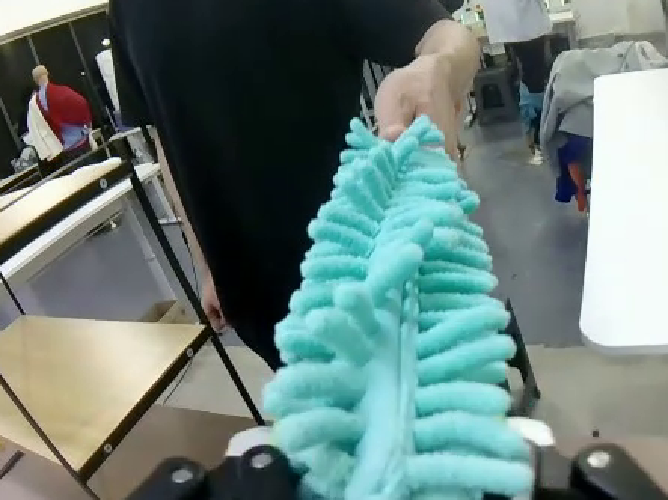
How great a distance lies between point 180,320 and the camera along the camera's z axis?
8.445 ft

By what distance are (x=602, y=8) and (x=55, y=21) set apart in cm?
643.0

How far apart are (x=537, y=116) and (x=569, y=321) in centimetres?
151.5

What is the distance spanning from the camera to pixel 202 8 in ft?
2.12

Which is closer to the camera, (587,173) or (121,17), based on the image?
(121,17)

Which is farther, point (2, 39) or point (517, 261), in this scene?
point (2, 39)

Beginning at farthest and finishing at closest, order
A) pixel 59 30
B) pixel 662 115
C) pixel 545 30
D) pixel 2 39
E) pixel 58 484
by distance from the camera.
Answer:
pixel 59 30 → pixel 2 39 → pixel 545 30 → pixel 662 115 → pixel 58 484

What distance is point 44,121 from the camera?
4.93m

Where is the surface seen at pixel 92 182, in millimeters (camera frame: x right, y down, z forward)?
(-199, -54, 416)

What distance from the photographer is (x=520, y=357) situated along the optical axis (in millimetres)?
1542

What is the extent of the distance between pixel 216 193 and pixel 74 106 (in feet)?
15.51

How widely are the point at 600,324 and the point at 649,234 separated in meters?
0.20

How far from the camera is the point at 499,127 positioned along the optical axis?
388.5 centimetres

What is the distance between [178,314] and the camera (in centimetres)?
261.6

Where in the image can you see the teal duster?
(398, 350)

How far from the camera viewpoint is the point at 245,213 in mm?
763

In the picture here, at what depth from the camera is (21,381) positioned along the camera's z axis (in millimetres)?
539

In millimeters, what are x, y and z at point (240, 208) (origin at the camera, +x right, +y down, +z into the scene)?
(-133, -58, 762)
